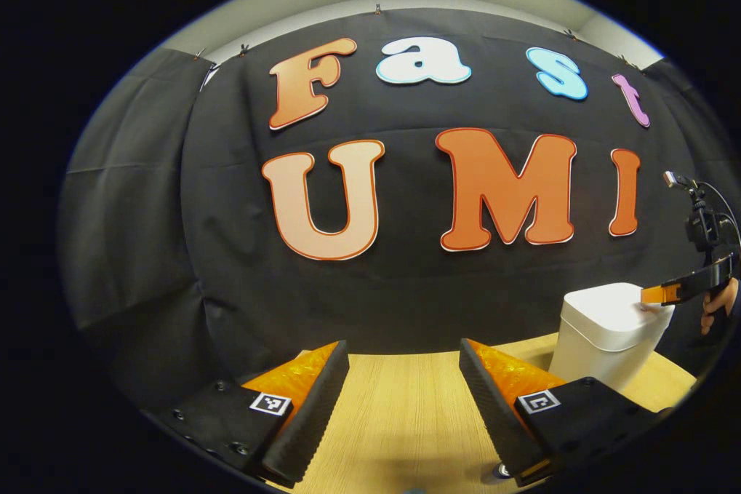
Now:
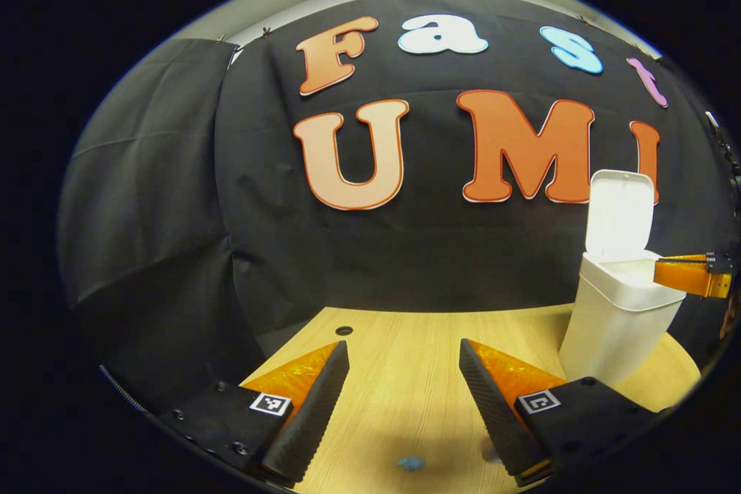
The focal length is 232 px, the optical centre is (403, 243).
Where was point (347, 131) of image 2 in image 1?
[318, 174]
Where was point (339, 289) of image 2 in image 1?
[315, 336]
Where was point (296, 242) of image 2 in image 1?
[268, 289]
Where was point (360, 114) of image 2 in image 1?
[332, 156]
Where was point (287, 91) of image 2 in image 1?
[256, 123]
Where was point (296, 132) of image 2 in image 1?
[265, 172]
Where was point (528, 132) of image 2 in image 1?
[509, 174]
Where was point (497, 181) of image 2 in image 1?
[476, 228]
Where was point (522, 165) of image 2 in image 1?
[502, 210]
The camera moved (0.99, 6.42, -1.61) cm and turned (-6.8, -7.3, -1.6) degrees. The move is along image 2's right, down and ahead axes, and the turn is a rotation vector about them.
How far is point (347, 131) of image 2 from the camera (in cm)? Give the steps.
In image 1: (318, 174)
Lens distortion: too large to triangulate
Estimated depth ~ 46.7 cm
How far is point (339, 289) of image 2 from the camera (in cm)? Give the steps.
In image 1: (315, 336)
Lens distortion: too large to triangulate
Estimated depth ~ 63.4 cm
